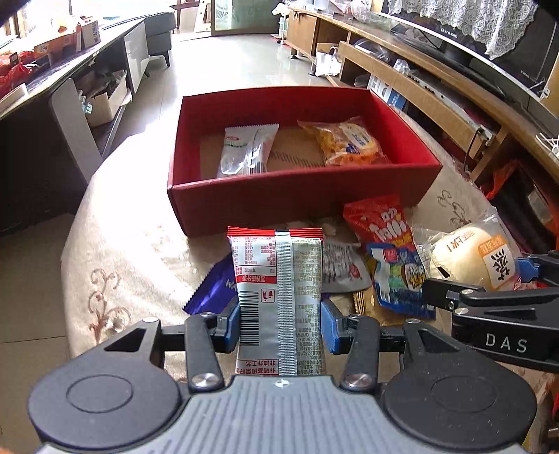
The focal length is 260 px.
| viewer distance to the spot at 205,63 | 128.9 centimeters. |
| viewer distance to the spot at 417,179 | 24.8 centimeters. |
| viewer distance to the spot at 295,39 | 119.1 centimeters. |
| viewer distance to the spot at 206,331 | 8.9 centimeters. |
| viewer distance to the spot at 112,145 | 74.4 centimeters. |
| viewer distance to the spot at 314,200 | 24.1 centimeters. |
